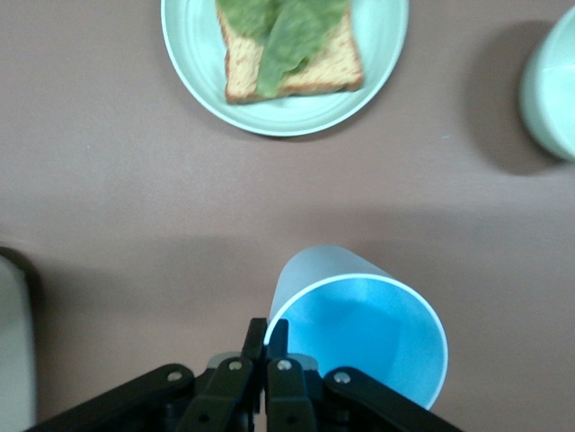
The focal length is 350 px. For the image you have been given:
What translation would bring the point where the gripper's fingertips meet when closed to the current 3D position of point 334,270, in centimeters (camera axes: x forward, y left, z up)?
(-1.7, -2.9, 4.1)

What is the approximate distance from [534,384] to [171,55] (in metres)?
0.448

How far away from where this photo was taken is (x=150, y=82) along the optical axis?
308mm

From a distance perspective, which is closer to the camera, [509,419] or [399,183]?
[399,183]

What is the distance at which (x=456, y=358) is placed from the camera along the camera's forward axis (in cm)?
33.3

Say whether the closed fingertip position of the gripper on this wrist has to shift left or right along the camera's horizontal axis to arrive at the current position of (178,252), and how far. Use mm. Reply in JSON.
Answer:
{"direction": "left", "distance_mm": 93}

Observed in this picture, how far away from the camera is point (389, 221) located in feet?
1.053

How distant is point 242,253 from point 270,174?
3.05 inches

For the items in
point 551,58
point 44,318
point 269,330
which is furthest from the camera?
point 44,318

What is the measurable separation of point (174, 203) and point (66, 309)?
0.146 meters

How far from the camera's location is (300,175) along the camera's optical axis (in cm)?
31.7

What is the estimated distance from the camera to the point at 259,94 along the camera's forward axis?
0.916 ft

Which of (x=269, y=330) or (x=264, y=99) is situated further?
(x=264, y=99)

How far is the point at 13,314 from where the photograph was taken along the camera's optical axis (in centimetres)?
29.3

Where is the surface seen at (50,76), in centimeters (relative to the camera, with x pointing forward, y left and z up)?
(30.7, 21.3, 12.7)

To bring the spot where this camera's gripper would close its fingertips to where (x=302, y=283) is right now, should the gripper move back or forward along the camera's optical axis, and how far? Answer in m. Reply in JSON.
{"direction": "back", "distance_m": 0.021}

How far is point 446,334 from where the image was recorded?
1.088 feet

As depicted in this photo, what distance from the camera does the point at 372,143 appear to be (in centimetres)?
31.4

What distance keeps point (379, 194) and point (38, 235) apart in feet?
1.041

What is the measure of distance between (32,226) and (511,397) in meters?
0.485

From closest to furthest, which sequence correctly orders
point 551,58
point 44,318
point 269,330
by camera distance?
point 269,330, point 551,58, point 44,318

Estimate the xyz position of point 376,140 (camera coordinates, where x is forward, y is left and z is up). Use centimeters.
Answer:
(31.4, -7.8, 7.1)

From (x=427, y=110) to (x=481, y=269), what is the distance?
0.513 feet

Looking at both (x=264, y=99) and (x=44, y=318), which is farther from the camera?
(x=44, y=318)

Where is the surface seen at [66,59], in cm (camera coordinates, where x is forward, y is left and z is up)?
(30.5, 19.9, 14.1)

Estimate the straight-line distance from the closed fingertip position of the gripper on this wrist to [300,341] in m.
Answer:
0.048

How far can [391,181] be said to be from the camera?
1.042ft
